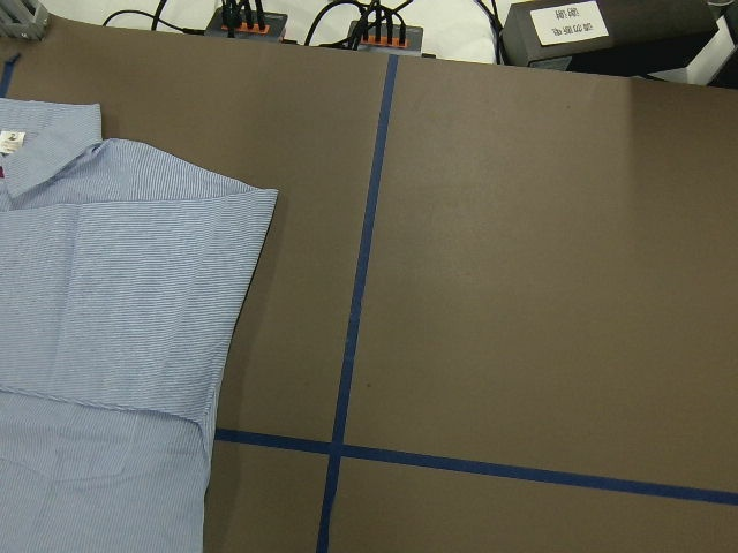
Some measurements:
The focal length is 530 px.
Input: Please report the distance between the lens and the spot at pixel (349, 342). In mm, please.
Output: 481
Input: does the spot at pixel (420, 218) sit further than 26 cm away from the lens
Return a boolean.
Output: True
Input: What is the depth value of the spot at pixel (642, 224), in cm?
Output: 51.0
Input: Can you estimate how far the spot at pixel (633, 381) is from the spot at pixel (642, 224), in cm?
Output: 15.1
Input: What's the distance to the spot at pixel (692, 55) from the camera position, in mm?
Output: 651
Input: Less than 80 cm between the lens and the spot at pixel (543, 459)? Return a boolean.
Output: True
